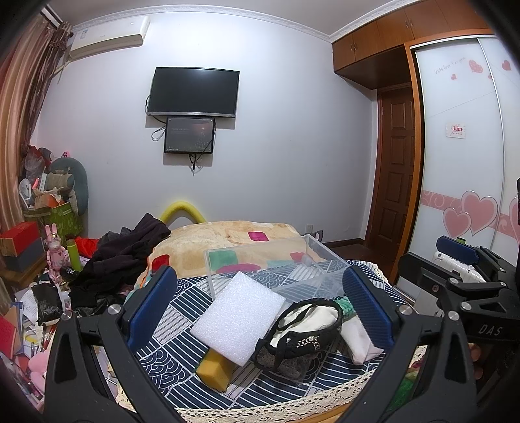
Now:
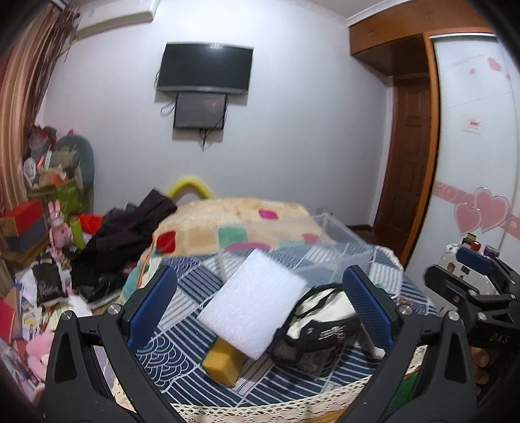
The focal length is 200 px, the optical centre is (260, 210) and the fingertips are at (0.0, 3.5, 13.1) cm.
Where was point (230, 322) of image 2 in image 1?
[218, 334]
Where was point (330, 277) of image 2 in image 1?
[313, 293]
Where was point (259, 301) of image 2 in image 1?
[243, 315]
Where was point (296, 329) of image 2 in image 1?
[277, 340]
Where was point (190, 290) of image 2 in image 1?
[185, 309]
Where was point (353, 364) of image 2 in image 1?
[335, 370]
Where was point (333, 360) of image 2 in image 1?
[316, 367]
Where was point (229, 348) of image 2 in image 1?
[219, 357]
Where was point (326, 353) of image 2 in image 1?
[308, 361]
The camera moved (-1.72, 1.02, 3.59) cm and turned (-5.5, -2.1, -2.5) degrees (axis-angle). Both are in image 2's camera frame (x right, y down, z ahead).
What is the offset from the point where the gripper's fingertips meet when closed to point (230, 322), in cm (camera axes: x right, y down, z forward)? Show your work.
In image 1: (218, 334)
Lens distortion: too large to triangulate
Depth ≈ 18.1 cm
Right of the camera ≈ -3.1 cm
Down from the camera ≈ 11.6 cm
Offset = (right, down, depth) − fingertips = (-3.1, 11.6, 18.1) − (0.0, 3.5, 13.1) = (-3.1, 8.1, 5.0) cm
Is that point where the fingertips would close? no
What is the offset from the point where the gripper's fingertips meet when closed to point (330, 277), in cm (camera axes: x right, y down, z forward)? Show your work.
In image 1: (313, 293)
Lens distortion: too large to triangulate
Depth ≈ 30.0 cm
Right of the camera ≈ 11.4 cm
Down from the camera ≈ 11.0 cm
Offset = (right, down, depth) − fingertips = (11.4, 11.0, 30.0) − (0.0, 3.5, 13.1) = (11.4, 7.5, 16.9) cm
Is that point where the fingertips would close? no
